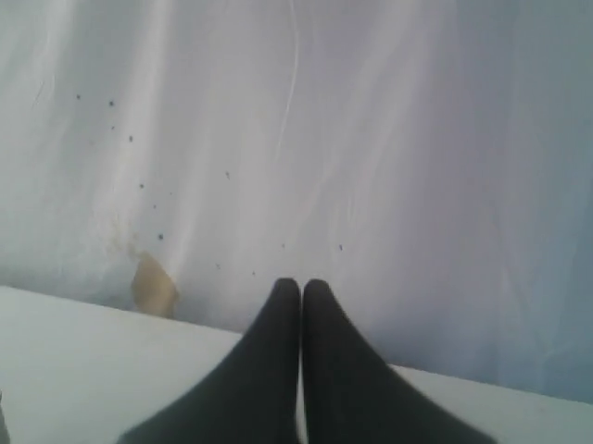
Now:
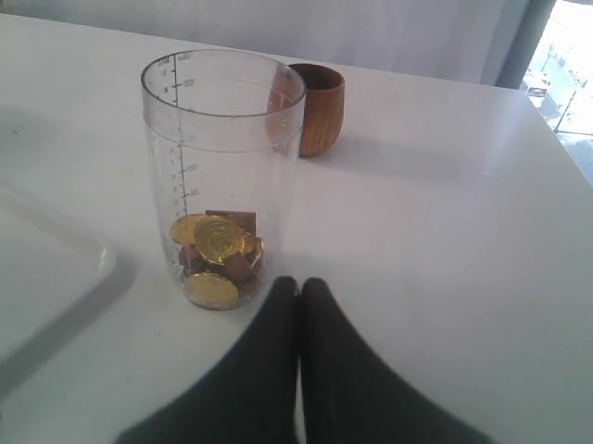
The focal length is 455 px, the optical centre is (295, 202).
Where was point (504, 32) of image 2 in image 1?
out of view
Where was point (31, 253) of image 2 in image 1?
out of view
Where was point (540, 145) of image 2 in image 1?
out of view
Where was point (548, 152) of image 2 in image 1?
out of view
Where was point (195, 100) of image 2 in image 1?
out of view
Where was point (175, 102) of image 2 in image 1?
out of view
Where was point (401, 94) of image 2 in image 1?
out of view
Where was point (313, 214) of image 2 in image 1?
out of view
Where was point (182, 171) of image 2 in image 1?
out of view
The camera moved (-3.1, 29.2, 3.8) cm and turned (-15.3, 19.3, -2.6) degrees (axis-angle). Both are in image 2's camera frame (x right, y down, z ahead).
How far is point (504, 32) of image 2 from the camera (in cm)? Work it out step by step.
In image 1: out of view, so can't triangulate
Depth ≈ 71.3 cm
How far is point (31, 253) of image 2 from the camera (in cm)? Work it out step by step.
In image 1: out of view, so can't triangulate
Depth ≈ 33.8 cm
